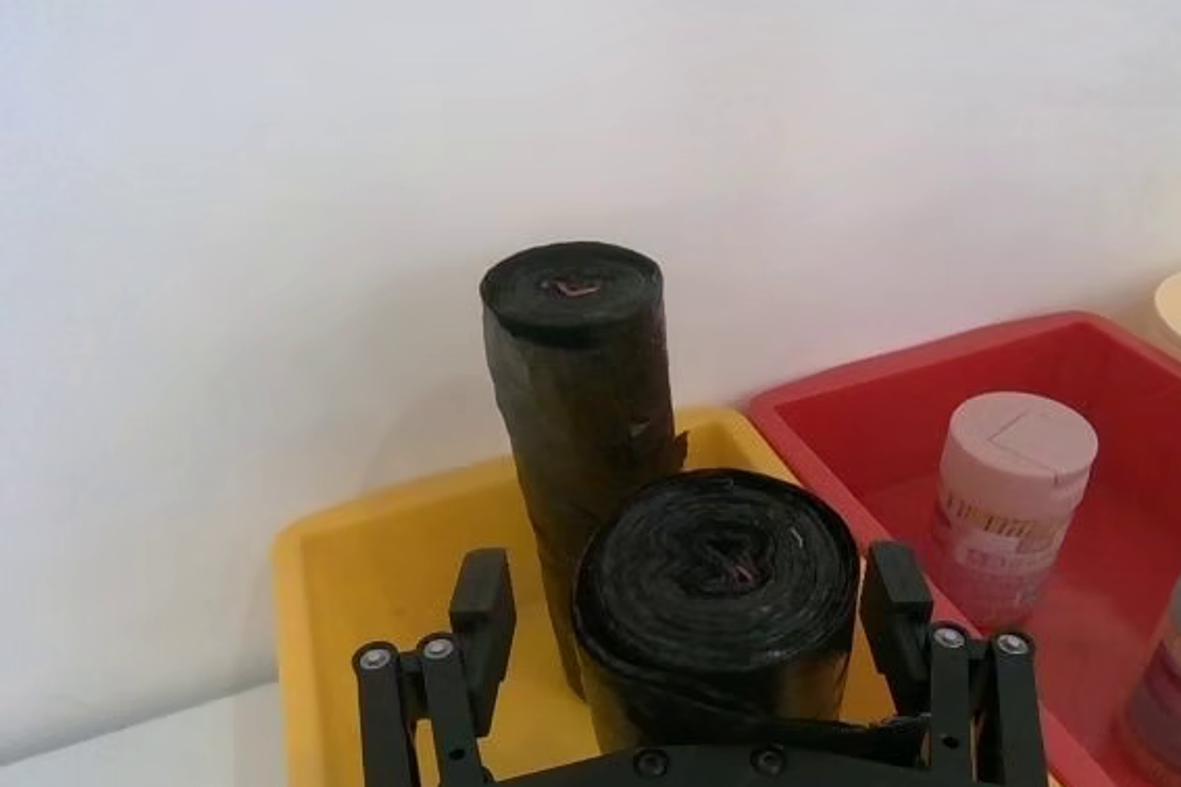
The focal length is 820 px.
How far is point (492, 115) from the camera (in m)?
0.240
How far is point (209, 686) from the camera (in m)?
0.332
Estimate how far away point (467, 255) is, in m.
0.265
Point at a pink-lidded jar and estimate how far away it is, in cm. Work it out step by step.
Location: (1015, 463)
Edges: (938, 490), (1068, 528)
Size in the image = sqrt((1068 - 938)**2 + (528 - 490)**2) = 135 px
Actual size ~ 4.8 cm
Distance = focal length * actual size / size in the image = 820 * 4.8 / 135 = 29.2 cm
